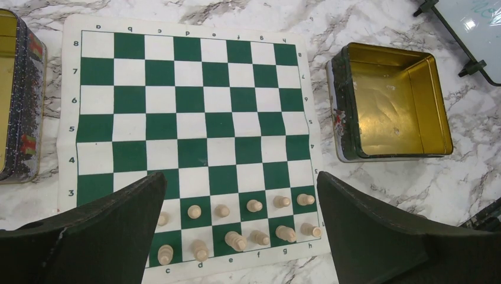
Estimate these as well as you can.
- how far ahead of the gripper tips is the board at (188, 105) along its axis
Answer in m. Leave out the unit.
= 0.178
- Fingertips: closer than 0.2 meters to the gold tin at (387, 100)?
= no
- Tell me whether the board at (188, 105) sits left of the fingers.
= yes
